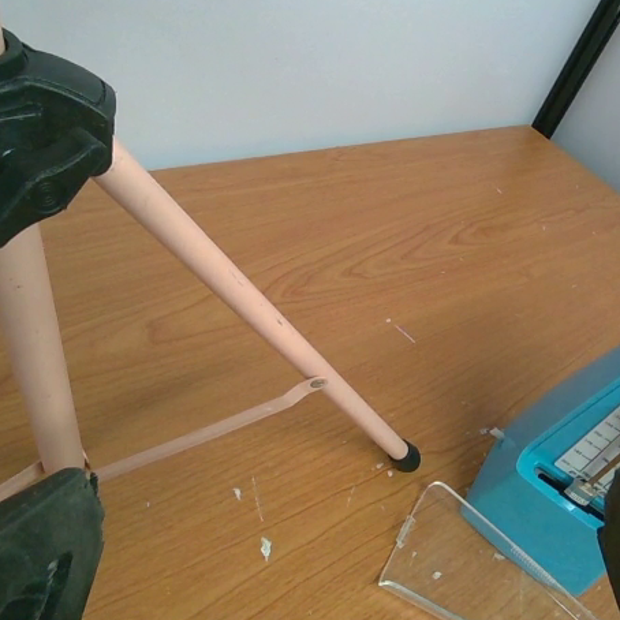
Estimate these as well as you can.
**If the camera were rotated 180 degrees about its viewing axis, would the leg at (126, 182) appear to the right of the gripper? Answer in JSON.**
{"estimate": "yes"}

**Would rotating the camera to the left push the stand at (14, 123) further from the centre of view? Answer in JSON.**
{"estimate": "no"}

